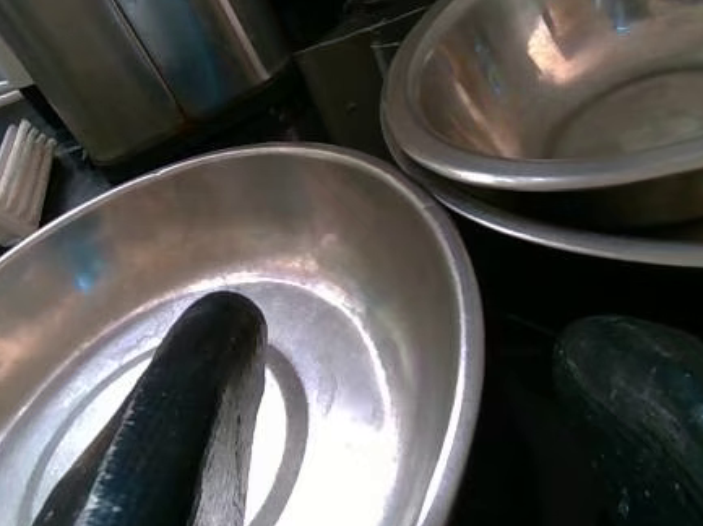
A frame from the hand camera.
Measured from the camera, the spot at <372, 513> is 125 mm away.
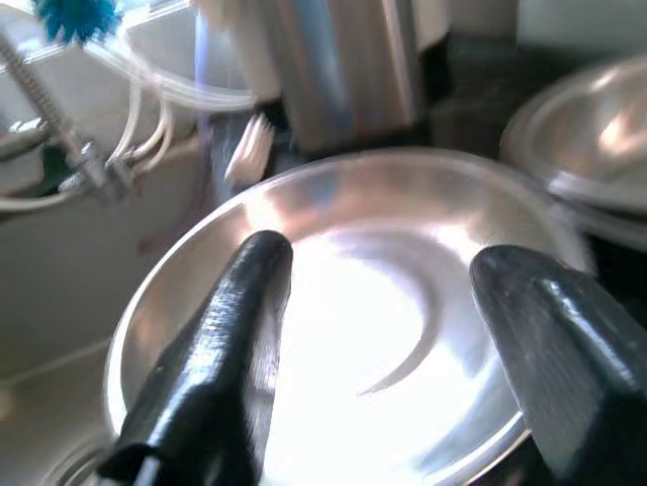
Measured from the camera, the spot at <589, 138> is 198 mm away.
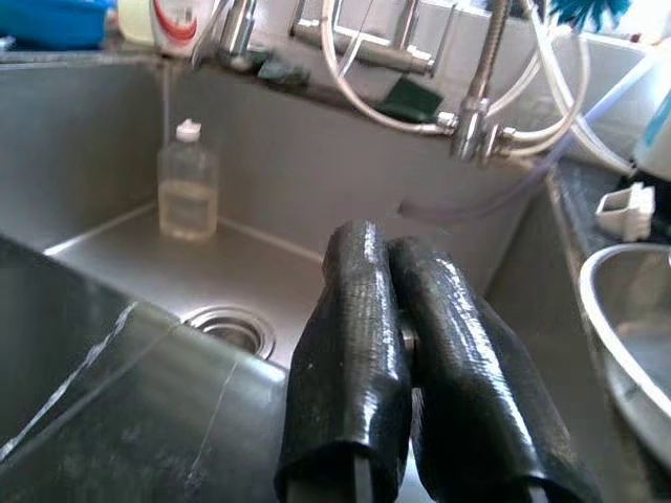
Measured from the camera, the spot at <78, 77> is 471 mm away.
